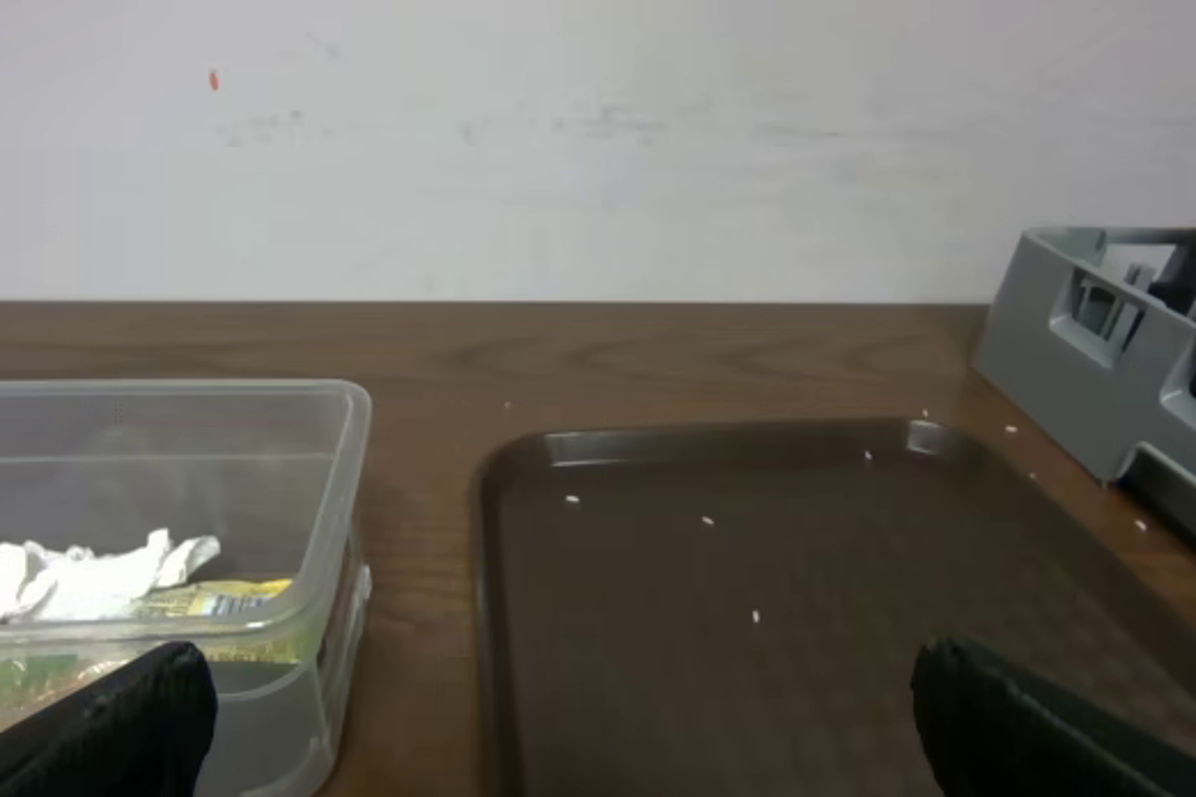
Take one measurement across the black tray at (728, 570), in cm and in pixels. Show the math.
Real size ~ 30.4 cm
Edges: (483, 625), (1178, 621)
Apparent size = sqrt((1178 - 483)**2 + (625 - 621)**2) = 695 px
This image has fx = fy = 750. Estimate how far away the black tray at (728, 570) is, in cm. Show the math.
Distance = focal length * real size / apparent size = 750 * 30.4 / 695 = 32.8 cm
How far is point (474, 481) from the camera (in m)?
0.398
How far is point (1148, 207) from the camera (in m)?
0.620
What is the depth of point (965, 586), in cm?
35.1
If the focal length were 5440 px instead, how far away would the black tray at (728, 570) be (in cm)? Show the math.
Distance = focal length * real size / apparent size = 5440 * 30.4 / 695 = 238.0 cm
